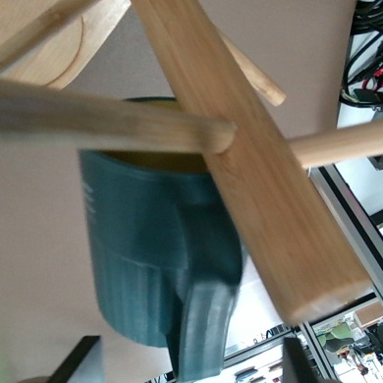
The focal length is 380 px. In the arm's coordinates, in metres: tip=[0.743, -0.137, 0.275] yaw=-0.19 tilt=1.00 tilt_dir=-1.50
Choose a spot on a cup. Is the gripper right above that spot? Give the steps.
Cup: at (147, 266)
Spot straight below the gripper: (68, 23)
Gap right in the picture ≈ -0.003 m
Gap up in the picture ≈ 0.052 m, after correcting for the viewing angle (in raw pixels, the point is below the landing spot)
Picture right, in the arm's axes = (cos(yaw), sin(yaw)) = (cos(-0.19), sin(-0.19)) = (0.982, -0.189)
Picture up, in the arm's axes = (-sin(yaw), cos(yaw)) = (0.189, 0.982)
Move = gap right × picture right + gap up × picture up = -0.003 × (0.982, -0.189) + 0.052 × (0.189, 0.982) = (0.007, 0.052) m
Goal = tip + move = (0.743, -0.137) + (0.007, 0.052) = (0.750, -0.085) m
Distance to move = √(0.007² + 0.052²) = 0.052 m
Lined up (within 0.02 m)? 0.052 ≥ 0.02, so no
